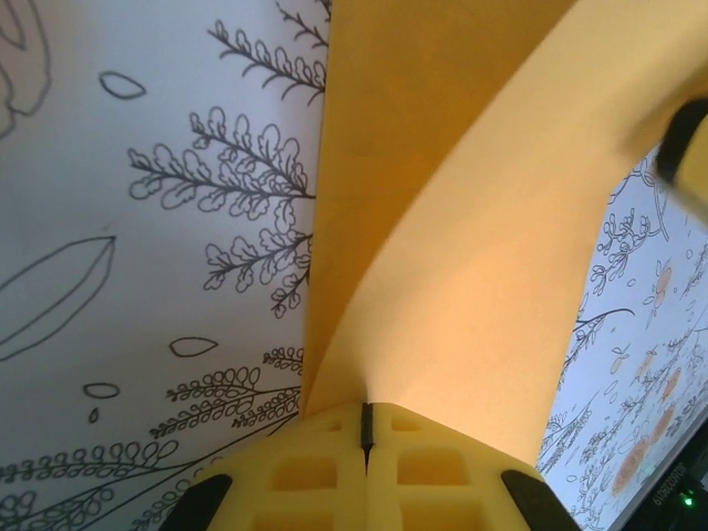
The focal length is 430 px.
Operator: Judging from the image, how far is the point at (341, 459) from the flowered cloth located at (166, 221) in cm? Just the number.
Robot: 4.4
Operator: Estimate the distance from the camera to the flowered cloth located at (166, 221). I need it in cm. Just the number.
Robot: 5.8
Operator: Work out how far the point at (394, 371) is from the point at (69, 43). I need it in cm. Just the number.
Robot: 7.9
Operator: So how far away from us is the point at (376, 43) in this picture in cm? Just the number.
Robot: 6.8
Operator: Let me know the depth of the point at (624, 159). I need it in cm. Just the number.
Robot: 12.5
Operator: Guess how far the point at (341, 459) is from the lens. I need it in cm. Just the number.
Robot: 6.7
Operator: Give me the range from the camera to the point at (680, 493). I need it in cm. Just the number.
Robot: 32.5
